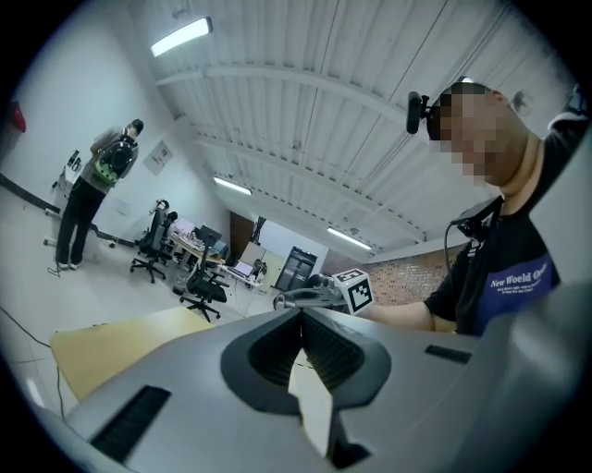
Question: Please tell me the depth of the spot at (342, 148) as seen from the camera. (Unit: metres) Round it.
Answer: Somewhere near 1.70 metres.

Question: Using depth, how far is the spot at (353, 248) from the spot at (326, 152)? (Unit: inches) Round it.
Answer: ~125 inches

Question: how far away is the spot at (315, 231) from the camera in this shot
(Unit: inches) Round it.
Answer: The spot at (315, 231) sits about 168 inches away.

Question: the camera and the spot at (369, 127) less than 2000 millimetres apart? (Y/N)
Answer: Y

